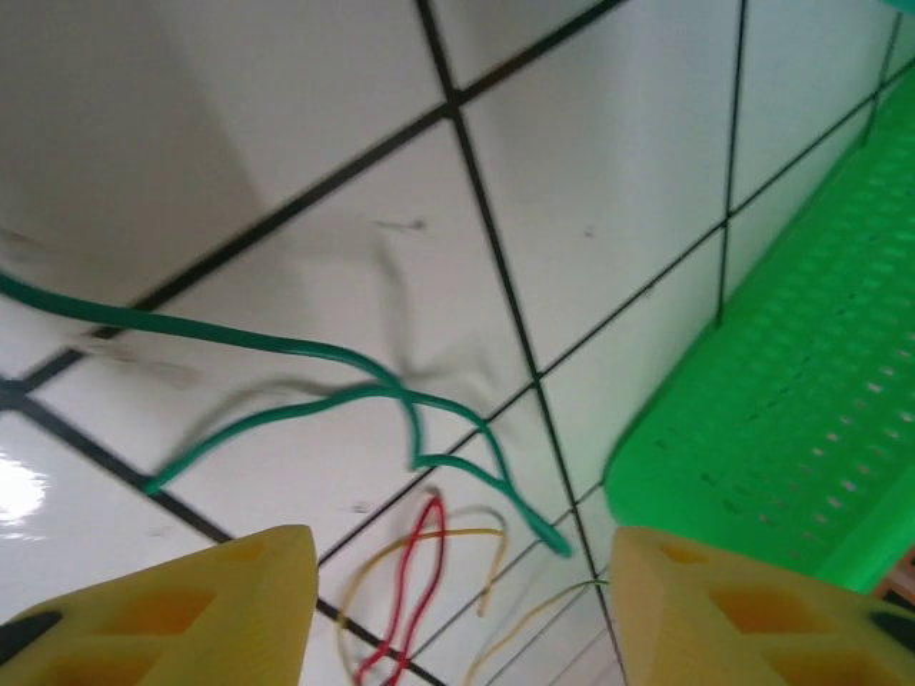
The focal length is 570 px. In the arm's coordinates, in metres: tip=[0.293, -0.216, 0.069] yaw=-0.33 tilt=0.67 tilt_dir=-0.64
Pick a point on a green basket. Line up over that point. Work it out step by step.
Green basket: at (769, 450)
Spot straight below the gripper: (305, 369)
Gap right in the image: about 0.143 m
Gap up in the image: about -0.072 m
Image right, in the arm's axes = (cos(yaw), sin(yaw)) = (cos(-0.33), sin(-0.33)) = (0.946, -0.324)
Image up, in the arm's axes = (-sin(yaw), cos(yaw)) = (0.324, 0.946)
Move = gap right * image right + gap up * image up = 0.143 * (0.946, -0.324) + (-0.072) * (0.324, 0.946) = (0.112, -0.114) m
New position = tip + move = (0.293, -0.216) + (0.112, -0.114) = (0.405, -0.330) m
Length of the move = sqrt(0.112^2 + (-0.114)^2) = 0.160 m
Lined up already (within 0.02 m)? 0.160 >= 0.02, so no
